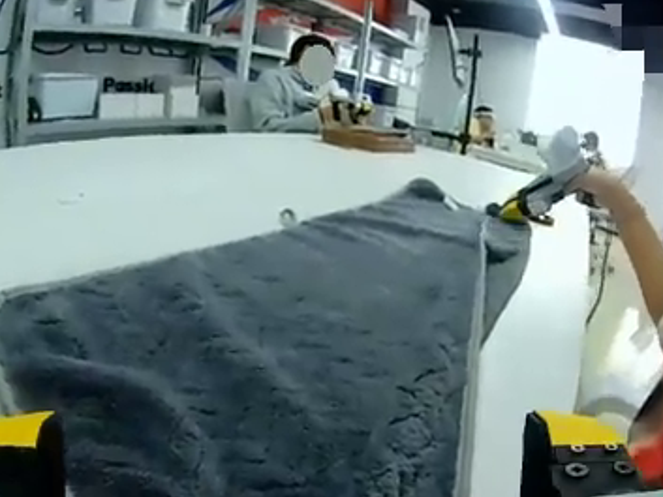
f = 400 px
The camera's distance to pixel (308, 263) comes out to 37 centimetres.
The camera's distance to pixel (38, 246) comes out to 31 centimetres.
The camera's distance to pixel (566, 327) comes out to 33 centimetres.
